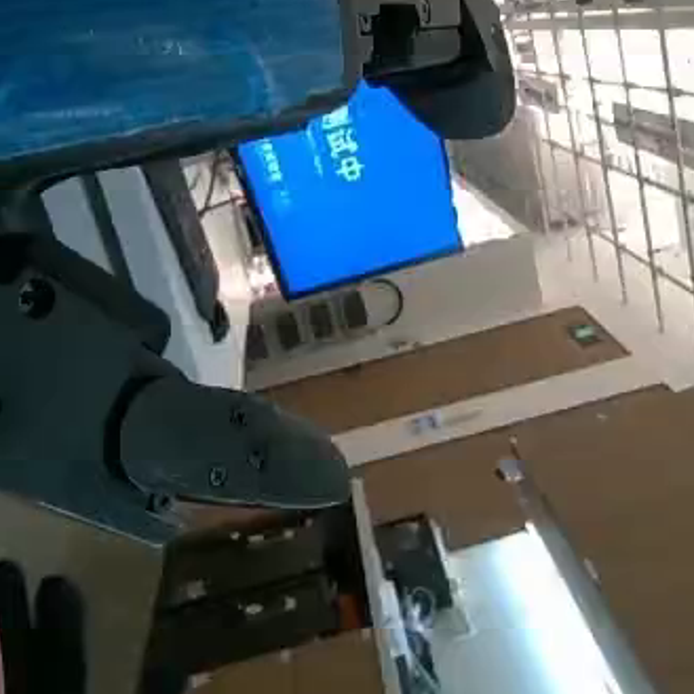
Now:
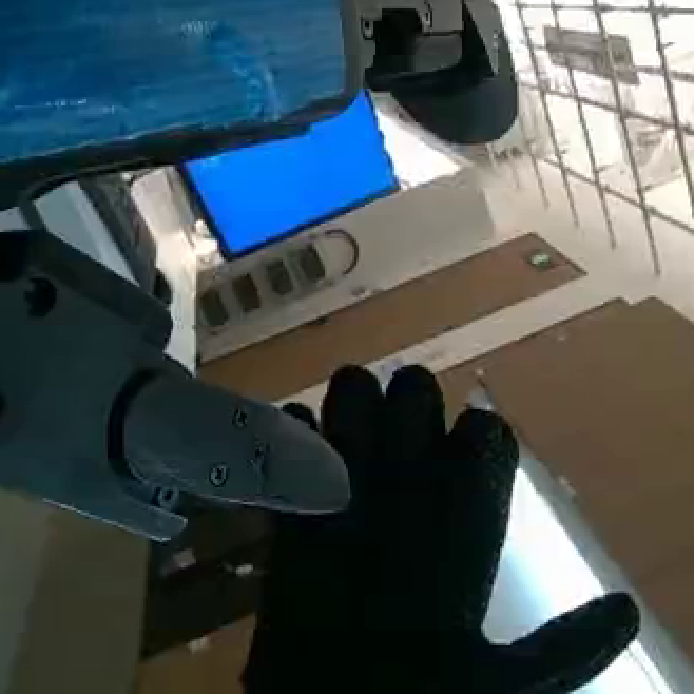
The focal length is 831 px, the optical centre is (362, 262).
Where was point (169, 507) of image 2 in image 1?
on the gripper
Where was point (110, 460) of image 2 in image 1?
on the gripper
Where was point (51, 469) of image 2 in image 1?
on the gripper
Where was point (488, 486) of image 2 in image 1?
moved
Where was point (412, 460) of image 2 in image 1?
moved
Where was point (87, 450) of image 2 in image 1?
on the gripper
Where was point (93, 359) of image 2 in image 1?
on the gripper
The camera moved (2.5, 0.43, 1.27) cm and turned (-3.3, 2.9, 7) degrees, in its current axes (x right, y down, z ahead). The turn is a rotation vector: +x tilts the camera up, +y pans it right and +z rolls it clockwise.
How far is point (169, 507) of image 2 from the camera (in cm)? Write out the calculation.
Match in image 1: it moves with the camera, so can't triangulate
Depth ≈ 9.1 cm
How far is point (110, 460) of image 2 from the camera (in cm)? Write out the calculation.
Match in image 1: it moves with the camera, so can't triangulate
Depth ≈ 8.4 cm
